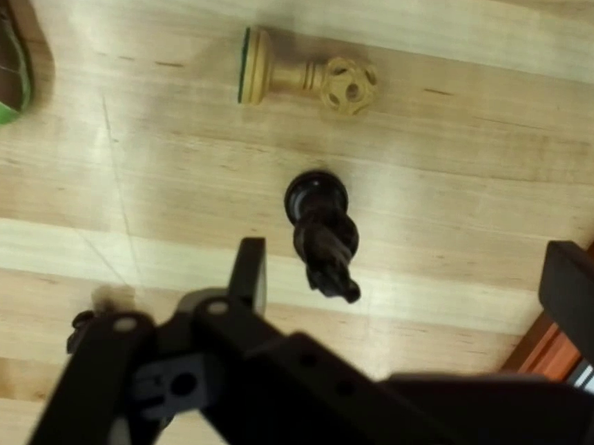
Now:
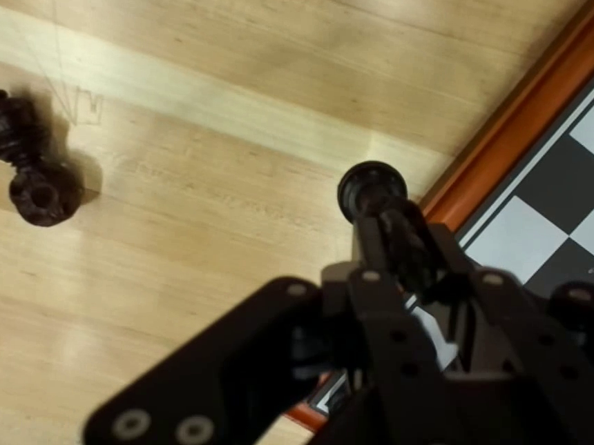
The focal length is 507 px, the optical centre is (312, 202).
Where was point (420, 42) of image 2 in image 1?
[501, 189]
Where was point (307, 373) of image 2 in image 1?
on the gripper
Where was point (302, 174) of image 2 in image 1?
[394, 332]
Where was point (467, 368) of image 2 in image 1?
on the gripper
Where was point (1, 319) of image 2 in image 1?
out of view
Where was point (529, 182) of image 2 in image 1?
out of view
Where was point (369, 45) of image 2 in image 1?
[448, 201]
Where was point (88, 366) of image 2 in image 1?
out of view
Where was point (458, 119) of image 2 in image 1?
hidden
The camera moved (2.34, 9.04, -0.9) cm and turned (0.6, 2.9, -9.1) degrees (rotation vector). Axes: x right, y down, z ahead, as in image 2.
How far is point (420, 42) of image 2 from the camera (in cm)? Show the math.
Match in image 1: (501, 189)
Lens distortion: small
Without the rotation = (501, 189) rotated by (-0.6, -2.9, 9.1) degrees = (472, 222)
Shift in y = 222 - 42 = 180 px
Pixels from centre = 222 - 202 = 20 px
Depth = (focal length · move down - pixels from centre · move ahead) / shift = (507 · 9.04 - 20 · (-0.9)) / 180 = (4583.28 - (-18)) / 180 = 4601.28 / 180 = 25.6 cm
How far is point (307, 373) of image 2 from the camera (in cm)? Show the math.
Match in image 1: it moves with the camera, so can't triangulate
Depth by eye ≈ 12.0 cm
